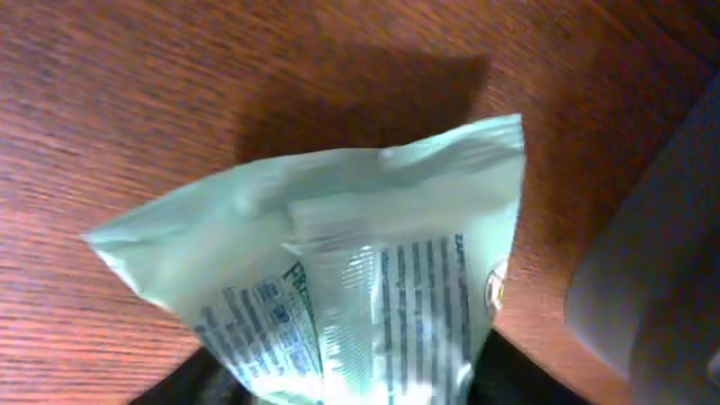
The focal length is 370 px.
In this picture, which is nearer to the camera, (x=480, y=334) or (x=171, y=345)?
(x=480, y=334)

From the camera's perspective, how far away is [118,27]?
0.07m

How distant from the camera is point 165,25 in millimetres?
67

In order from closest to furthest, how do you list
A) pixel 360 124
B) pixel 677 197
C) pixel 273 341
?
pixel 273 341, pixel 360 124, pixel 677 197

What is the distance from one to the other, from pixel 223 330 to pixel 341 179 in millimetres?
36

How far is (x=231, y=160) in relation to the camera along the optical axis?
8.0 cm

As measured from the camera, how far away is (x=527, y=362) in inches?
2.69

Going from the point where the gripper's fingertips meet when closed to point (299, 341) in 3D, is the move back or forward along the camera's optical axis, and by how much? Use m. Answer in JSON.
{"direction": "back", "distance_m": 0.030}

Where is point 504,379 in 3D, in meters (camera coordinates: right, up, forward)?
(0.026, -0.032, 0.066)

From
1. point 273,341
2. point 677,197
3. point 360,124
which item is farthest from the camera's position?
point 677,197

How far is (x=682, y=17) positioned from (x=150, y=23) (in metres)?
0.14

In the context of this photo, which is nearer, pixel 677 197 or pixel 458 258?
pixel 458 258

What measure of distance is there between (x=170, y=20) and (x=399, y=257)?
0.198 ft

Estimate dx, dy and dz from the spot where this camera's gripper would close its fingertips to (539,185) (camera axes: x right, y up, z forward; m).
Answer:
(0.055, 0.039, 0.015)

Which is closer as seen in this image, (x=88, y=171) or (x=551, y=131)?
(x=88, y=171)

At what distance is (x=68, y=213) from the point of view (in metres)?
0.07

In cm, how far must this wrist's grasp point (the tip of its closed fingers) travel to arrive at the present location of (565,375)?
11.6

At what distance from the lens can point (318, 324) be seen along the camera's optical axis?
0.07 metres

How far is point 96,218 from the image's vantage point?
7.6 centimetres

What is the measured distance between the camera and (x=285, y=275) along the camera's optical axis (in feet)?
0.21

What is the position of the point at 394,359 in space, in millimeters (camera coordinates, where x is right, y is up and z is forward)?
(6, -28, 65)

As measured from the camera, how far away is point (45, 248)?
7.5cm

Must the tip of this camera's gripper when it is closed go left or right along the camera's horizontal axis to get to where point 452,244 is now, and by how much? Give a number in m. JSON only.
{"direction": "right", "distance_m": 0.018}

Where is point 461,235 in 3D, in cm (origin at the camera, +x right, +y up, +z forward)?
(1.9, -0.6, 6.9)

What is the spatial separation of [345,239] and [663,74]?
0.366 feet

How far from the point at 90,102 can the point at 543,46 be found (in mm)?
103

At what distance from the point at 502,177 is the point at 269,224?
0.05 meters
